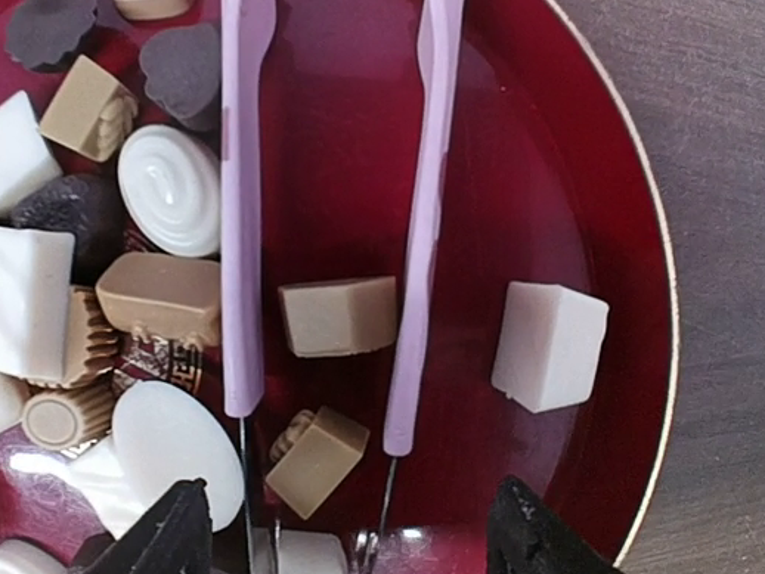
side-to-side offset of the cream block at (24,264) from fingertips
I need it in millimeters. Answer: 71 millimeters left, roughly.
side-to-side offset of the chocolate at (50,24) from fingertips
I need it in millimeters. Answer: 83 millimeters left, roughly.
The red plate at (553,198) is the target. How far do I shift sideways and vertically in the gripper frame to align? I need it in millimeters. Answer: It's 55 millimeters right and 47 millimeters up in the gripper's frame.
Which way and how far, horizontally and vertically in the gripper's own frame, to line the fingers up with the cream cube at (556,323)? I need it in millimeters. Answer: Move 44 millimeters right and 32 millimeters up.
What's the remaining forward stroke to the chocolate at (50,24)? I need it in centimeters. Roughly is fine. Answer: 7 centimeters.
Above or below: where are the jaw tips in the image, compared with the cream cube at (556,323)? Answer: In the image, the jaw tips are below the cream cube at (556,323).
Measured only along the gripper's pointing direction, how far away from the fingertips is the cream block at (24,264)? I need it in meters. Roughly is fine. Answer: Approx. 0.02 meters.
